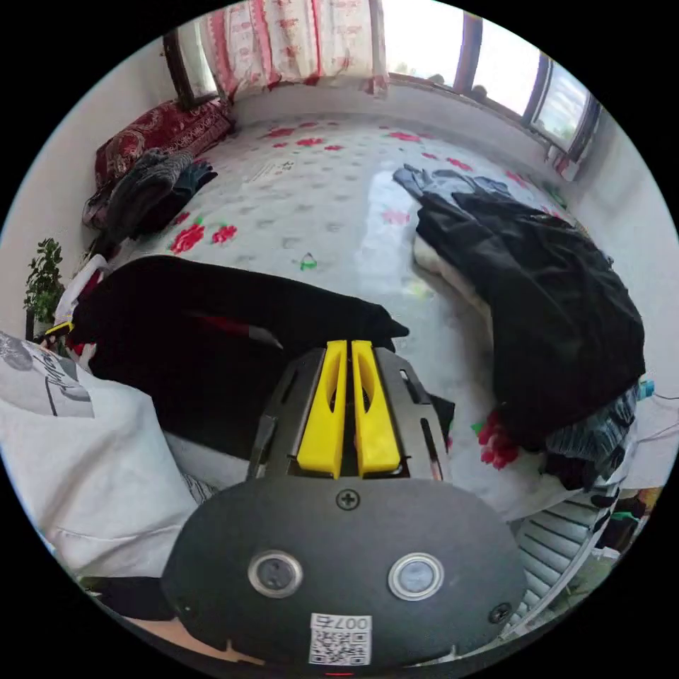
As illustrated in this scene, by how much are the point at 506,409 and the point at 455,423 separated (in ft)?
0.369

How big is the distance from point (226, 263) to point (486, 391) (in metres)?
0.699

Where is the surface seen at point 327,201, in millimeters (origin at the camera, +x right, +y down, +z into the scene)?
(-48, -458, 526)

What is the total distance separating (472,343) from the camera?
0.386 m

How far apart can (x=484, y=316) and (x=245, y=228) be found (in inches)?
27.30

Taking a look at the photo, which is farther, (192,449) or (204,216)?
(204,216)

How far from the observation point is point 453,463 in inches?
12.26

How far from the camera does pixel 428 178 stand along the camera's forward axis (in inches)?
20.56

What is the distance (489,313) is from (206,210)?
972 mm

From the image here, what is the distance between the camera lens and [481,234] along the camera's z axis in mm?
339

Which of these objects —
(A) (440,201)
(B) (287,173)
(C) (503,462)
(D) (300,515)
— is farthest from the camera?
(B) (287,173)

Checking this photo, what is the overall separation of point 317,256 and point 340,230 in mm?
113

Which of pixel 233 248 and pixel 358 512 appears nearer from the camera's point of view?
pixel 358 512

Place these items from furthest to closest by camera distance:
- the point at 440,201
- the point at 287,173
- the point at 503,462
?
the point at 287,173, the point at 440,201, the point at 503,462

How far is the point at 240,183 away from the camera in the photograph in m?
0.593

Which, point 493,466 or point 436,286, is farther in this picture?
point 436,286

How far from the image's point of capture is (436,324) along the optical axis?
399 millimetres

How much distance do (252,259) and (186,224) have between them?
43.4 cm

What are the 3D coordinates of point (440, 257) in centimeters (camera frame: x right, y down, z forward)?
(23.1, -21.2, 41.0)

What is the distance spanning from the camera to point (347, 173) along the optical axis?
23.21 inches

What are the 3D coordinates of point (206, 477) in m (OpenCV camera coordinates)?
(-0.273, 0.260, 0.296)

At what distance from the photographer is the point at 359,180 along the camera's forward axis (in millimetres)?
573

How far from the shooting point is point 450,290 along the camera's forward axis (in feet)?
1.403
